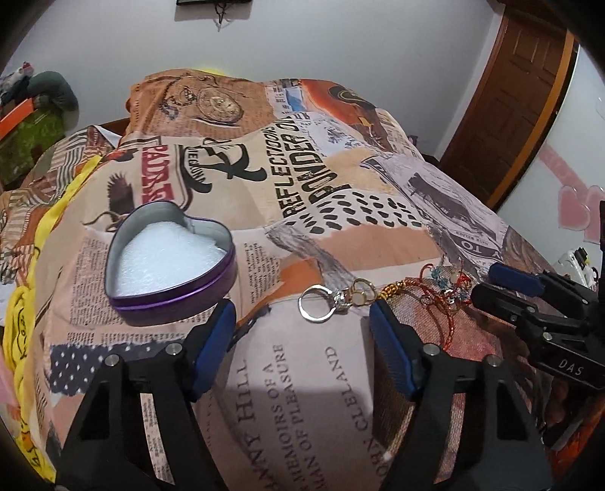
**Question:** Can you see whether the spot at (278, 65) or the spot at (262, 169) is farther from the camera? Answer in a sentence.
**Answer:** I think the spot at (278, 65).

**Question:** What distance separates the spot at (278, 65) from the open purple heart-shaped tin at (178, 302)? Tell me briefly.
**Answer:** approx 145 centimetres

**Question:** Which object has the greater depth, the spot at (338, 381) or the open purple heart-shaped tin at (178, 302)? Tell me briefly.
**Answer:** the open purple heart-shaped tin at (178, 302)

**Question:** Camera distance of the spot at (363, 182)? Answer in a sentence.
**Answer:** It's roughly 23 centimetres from the lens.

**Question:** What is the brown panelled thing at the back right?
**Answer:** It is a wooden door.

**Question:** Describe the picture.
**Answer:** A gripper with blue-tipped black fingers is over a bed with a printed cover, where a small open tin with white padding and a keychain with red and gold cords lie.

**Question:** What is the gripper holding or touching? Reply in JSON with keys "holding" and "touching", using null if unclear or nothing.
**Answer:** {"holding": null, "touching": null}

